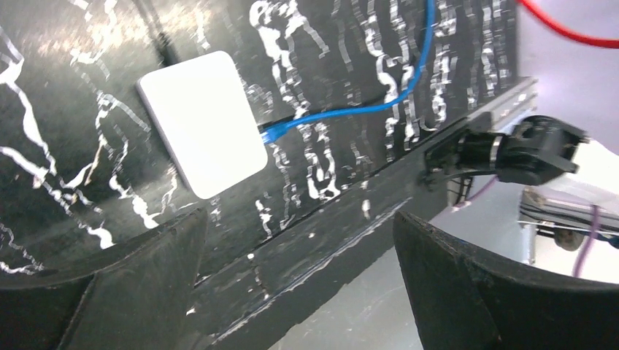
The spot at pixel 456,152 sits 492 millimetres from the camera.
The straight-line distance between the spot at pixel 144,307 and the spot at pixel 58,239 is 182 millimetres.
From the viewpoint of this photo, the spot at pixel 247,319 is 327 millimetres away.
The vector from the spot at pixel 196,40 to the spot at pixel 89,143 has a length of 113 millimetres.
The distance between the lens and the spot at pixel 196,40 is 254 millimetres.
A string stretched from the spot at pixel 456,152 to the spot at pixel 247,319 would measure 388 millimetres.
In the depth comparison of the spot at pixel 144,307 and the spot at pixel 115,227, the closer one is the spot at pixel 144,307.
